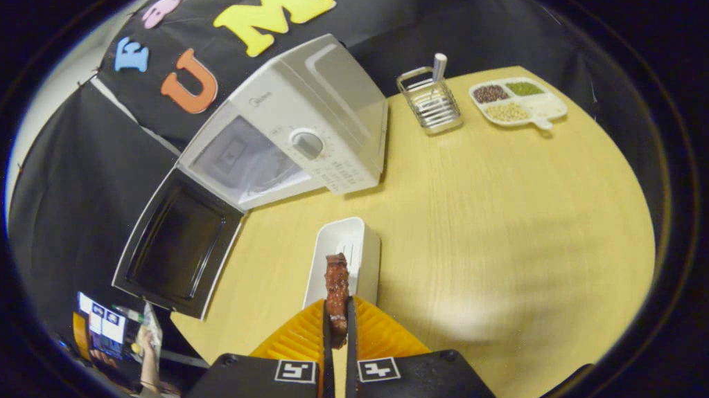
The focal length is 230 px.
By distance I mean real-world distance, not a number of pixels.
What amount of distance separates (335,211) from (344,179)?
7.4 centimetres

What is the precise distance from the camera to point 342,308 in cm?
11.8

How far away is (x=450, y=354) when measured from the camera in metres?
0.062

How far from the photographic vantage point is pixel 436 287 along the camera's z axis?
0.202 meters

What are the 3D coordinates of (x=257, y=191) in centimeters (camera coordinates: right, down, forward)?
(-23.3, -2.3, 50.1)

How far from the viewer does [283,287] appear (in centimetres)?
31.7

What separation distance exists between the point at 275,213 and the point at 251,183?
0.398 feet

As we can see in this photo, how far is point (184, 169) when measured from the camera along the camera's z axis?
0.421m

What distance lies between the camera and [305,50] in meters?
0.245

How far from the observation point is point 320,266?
0.260m

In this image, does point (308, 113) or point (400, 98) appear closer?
point (308, 113)

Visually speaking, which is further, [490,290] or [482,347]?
[490,290]

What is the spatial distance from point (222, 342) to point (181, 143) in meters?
0.977

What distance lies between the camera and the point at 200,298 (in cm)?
39.2

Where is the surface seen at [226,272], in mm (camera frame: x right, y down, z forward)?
(-310, 202, 451)

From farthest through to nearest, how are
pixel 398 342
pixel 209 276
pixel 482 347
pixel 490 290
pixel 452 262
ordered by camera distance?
1. pixel 209 276
2. pixel 452 262
3. pixel 490 290
4. pixel 482 347
5. pixel 398 342

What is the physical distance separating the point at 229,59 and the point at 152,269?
78.0 centimetres
